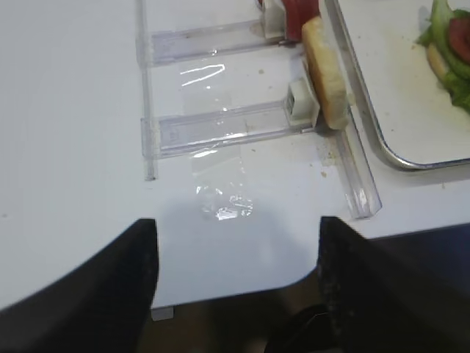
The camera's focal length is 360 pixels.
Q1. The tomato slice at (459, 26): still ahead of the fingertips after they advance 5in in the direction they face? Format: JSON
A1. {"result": true}

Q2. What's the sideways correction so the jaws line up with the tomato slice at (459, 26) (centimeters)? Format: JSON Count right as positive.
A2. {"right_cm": 19}

